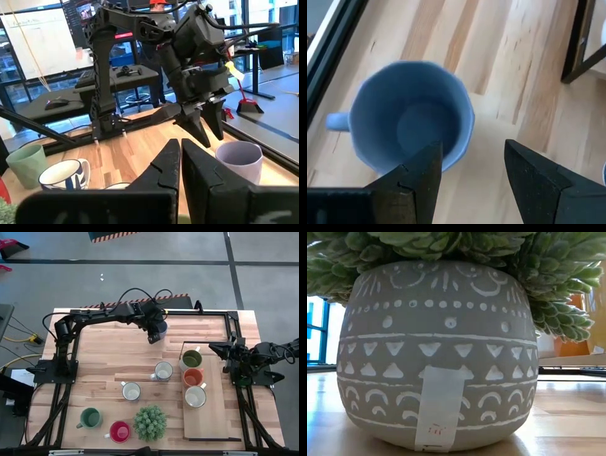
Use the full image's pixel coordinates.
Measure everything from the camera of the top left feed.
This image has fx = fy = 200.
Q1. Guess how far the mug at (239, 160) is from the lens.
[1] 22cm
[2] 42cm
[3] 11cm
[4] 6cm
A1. [2]

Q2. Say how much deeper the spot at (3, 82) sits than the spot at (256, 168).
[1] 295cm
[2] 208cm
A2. [1]

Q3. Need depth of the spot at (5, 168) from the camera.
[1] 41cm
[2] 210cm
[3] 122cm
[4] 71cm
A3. [4]

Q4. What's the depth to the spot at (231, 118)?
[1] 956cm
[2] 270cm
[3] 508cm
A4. [2]

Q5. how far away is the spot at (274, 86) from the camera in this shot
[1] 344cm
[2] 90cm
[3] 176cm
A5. [1]

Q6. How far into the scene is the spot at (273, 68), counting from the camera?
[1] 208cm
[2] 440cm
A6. [2]

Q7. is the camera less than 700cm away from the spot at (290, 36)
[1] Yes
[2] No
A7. [1]

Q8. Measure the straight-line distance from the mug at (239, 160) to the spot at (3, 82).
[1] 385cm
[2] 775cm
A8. [1]

